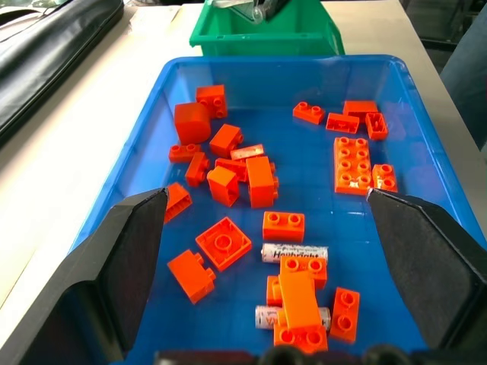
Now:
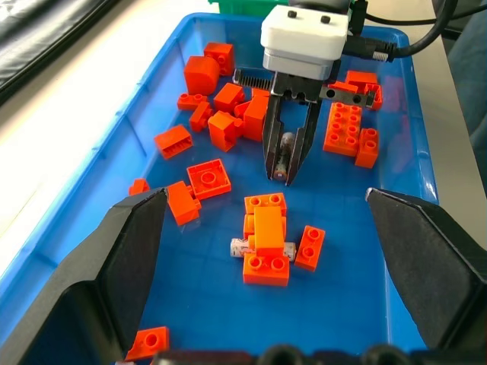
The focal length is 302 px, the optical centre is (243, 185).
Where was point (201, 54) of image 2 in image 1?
[189, 101]
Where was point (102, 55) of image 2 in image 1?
[80, 110]
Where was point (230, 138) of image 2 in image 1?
[233, 190]
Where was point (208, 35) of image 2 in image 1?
[193, 81]
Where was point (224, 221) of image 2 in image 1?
[241, 292]
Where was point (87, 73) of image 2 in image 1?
[66, 131]
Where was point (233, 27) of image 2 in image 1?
[219, 69]
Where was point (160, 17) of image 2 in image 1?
[138, 63]
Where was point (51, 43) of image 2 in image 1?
[23, 103]
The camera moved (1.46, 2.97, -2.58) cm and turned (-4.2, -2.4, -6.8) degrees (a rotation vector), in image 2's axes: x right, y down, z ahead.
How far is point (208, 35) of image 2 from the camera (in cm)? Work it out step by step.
Match in image 1: (193, 81)
Lens distortion: small
With the camera's turn undone = (193, 81) rotated by (4.2, 2.4, 6.8) degrees = (219, 52)
Parallax in y = 52 - 35 = 17 px
Pixels from centre = 52 - 185 = -133 px
Depth = (focal length * move down - pixels from centre * move ahead) / parallax = (302 * 2.97 - (-133) * (-2.58)) / 17 = (896.94 - 343.14) / 17 = 553.8 / 17 = 32.6 cm
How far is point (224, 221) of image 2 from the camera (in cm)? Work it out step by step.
Match in image 1: (241, 292)
Lens distortion: small
With the camera's turn undone = (241, 292) rotated by (4.2, 2.4, 6.8) degrees = (242, 267)
Parallax in y = 267 - 221 = 46 px
Pixels from centre = 267 - 185 = 82 px
Depth = (focal length * move down - pixels from centre * move ahead) / parallax = (302 * 2.97 - 82 * (-2.58)) / 46 = (896.94 - (-211.56)) / 46 = 1108.5 / 46 = 24.1 cm
